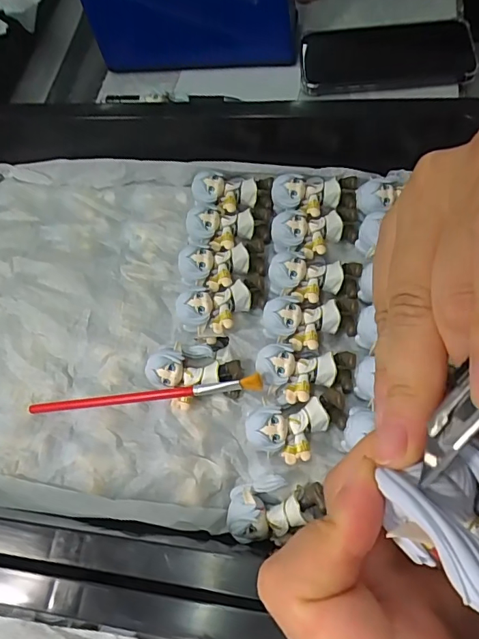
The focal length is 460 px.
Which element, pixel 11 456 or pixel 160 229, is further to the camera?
pixel 160 229

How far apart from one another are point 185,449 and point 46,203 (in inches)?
9.55

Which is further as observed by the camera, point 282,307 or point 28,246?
point 28,246

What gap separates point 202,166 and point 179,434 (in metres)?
0.207

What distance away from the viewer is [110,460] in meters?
0.299

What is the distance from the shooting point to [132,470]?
297 mm

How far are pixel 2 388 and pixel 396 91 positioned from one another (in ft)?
1.405

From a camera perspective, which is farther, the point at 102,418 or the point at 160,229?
the point at 160,229

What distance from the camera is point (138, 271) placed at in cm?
35.4

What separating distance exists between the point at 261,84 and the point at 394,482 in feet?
1.515

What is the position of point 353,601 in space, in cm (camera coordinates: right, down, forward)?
(2.5, 6.3, 10.1)

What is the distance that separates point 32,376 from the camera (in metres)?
0.327

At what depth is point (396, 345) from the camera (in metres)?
0.120

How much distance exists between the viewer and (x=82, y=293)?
33.7cm

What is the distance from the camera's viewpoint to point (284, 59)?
451mm

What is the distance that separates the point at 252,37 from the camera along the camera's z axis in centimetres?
43.9

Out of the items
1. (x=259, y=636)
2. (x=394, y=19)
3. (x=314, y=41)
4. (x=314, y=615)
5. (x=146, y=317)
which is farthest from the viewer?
(x=394, y=19)

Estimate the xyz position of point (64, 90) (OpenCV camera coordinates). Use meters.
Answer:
(-0.186, -0.243, 0.485)

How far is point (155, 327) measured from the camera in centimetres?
33.5

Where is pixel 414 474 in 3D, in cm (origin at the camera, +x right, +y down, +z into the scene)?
(4.3, 3.8, 11.1)

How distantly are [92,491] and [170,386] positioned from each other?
85 mm

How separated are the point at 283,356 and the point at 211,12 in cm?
33.6

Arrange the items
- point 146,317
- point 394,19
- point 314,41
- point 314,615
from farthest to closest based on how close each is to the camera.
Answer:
1. point 394,19
2. point 314,41
3. point 146,317
4. point 314,615
